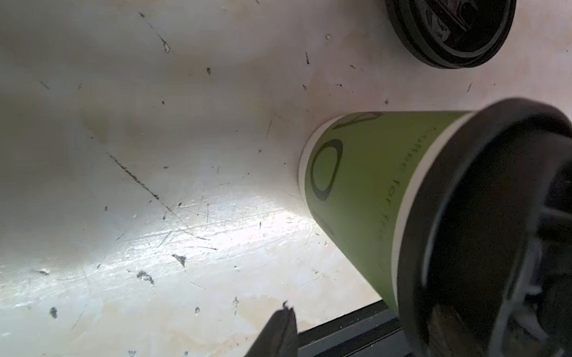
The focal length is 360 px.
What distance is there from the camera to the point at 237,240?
19.1 centimetres

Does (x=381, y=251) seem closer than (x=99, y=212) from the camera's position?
Yes

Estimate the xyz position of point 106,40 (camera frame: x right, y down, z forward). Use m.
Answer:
(-0.068, -0.052, 0.152)

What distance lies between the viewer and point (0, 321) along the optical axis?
0.527 feet

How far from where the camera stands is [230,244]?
0.191 meters

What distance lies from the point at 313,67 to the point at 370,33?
0.142ft

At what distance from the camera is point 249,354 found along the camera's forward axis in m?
0.084

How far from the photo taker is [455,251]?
0.095 m

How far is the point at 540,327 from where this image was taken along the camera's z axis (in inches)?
3.74

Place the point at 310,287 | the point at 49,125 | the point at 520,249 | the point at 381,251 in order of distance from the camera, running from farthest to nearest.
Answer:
the point at 310,287 > the point at 49,125 > the point at 381,251 > the point at 520,249

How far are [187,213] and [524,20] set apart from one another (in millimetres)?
294

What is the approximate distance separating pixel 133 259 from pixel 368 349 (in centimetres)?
15.6

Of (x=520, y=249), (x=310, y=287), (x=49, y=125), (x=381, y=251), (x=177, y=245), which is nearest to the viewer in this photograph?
(x=520, y=249)

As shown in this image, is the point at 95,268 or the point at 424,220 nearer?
the point at 424,220

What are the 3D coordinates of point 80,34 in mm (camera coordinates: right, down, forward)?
(-76, -52, 149)

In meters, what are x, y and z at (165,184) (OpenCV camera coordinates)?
(-0.050, 0.001, 0.173)

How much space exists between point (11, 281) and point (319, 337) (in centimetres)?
14.8

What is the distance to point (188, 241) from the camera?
182 mm

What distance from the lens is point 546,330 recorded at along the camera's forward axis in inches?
3.69

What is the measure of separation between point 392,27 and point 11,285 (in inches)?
8.21

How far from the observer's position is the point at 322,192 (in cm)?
16.5

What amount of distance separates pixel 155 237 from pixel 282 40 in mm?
104

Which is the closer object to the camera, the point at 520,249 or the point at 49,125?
the point at 520,249
